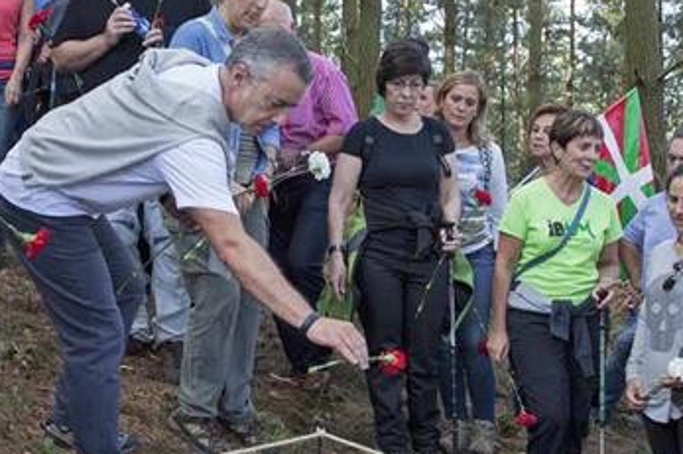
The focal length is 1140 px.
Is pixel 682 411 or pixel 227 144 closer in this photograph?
pixel 227 144

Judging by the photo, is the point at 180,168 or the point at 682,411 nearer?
the point at 180,168

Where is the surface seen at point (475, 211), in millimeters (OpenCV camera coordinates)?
(755, -88, 6646)

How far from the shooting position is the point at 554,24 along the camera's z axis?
114ft

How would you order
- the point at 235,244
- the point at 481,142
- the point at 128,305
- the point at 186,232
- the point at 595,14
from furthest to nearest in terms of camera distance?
1. the point at 595,14
2. the point at 481,142
3. the point at 186,232
4. the point at 128,305
5. the point at 235,244

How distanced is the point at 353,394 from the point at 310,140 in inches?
66.6

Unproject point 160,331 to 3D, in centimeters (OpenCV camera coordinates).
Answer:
(-98, 56, 607)

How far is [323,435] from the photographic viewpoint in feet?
14.3

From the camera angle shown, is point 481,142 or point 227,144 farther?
point 481,142

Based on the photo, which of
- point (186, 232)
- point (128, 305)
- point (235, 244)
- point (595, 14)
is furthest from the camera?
point (595, 14)

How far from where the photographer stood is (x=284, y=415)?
6118mm

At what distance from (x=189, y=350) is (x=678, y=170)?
7.86 feet

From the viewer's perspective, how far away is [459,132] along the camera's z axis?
22.1 ft

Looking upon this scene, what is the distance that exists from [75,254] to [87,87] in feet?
7.30

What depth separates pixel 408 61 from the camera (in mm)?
5794

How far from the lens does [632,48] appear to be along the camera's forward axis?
9.31 m

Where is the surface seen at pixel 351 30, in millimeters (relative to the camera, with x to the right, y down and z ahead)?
(129, -3009, 17605)

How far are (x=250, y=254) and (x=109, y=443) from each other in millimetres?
1050

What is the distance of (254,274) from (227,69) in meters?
0.75

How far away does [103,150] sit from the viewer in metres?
3.76

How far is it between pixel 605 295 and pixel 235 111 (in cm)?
273

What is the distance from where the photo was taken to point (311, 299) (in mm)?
6297

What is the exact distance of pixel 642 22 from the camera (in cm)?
931
